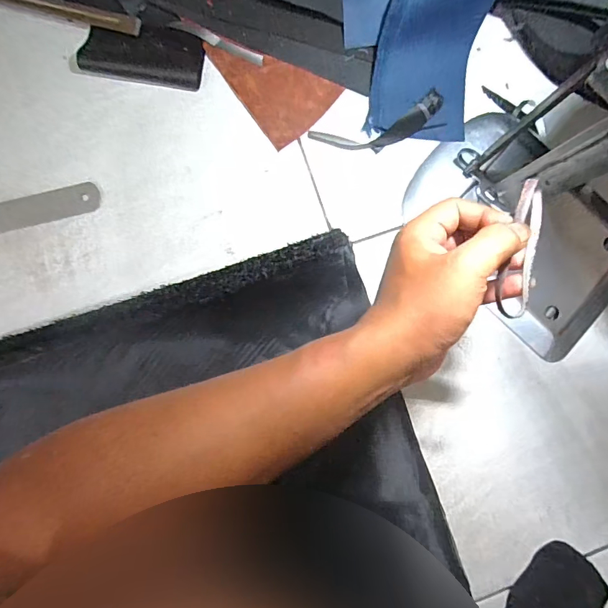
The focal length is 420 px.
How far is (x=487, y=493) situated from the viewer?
0.449 meters

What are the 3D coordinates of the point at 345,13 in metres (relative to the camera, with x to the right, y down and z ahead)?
(0.043, -0.299, 0.432)

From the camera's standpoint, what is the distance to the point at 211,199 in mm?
441

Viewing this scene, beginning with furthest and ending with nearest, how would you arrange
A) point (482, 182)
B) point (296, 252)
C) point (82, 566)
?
point (482, 182)
point (296, 252)
point (82, 566)

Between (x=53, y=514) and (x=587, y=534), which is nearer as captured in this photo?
(x=53, y=514)

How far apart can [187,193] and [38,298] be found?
0.183 m

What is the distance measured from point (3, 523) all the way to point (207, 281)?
0.865 feet

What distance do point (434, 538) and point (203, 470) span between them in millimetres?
343

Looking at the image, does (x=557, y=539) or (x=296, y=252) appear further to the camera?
(x=557, y=539)

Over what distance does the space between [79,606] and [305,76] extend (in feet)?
1.535

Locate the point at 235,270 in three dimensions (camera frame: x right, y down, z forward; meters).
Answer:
(-0.066, -0.033, 0.408)

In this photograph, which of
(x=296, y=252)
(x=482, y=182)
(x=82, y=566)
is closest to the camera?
(x=82, y=566)

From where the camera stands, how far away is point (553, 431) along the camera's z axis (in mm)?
458

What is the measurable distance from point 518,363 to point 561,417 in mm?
80

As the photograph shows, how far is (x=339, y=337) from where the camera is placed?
0.783ft

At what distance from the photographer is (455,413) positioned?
45.0cm

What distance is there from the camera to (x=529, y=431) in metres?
0.455

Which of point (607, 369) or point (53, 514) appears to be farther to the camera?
point (607, 369)

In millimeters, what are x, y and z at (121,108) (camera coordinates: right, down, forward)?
(-188, -202, 433)

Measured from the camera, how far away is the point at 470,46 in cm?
44.5

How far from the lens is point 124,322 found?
40.6 cm

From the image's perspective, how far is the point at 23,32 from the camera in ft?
1.400

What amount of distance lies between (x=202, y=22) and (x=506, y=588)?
672 mm
